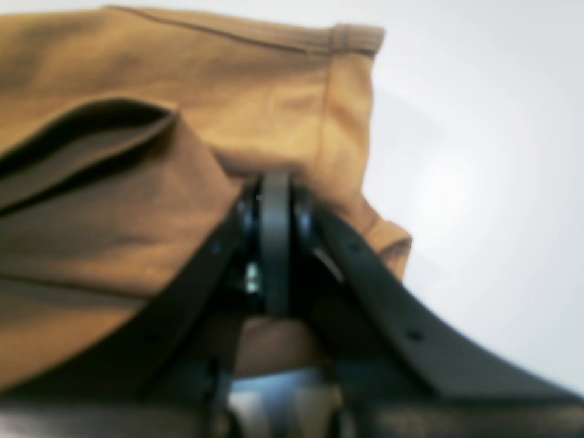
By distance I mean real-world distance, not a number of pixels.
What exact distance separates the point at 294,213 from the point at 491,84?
6.62 inches

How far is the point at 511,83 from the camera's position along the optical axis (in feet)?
0.651

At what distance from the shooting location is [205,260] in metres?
0.080

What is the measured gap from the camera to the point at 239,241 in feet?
0.292

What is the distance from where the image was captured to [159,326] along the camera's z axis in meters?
0.059

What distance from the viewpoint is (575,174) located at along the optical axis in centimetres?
17.5

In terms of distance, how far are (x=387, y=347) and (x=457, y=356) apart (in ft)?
0.034

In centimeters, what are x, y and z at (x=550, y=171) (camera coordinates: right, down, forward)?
(13.2, -2.4, 17.2)

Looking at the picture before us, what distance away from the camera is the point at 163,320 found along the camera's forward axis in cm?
6.0

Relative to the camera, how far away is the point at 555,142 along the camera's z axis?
0.183m

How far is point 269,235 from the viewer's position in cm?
9.4

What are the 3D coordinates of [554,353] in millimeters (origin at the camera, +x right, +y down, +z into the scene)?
(101, 52, 130)

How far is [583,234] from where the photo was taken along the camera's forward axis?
6.26 inches

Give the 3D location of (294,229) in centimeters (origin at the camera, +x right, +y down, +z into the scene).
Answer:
(0.1, 0.3, 9.6)

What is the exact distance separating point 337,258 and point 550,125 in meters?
0.182

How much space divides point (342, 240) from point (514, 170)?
13.1 cm
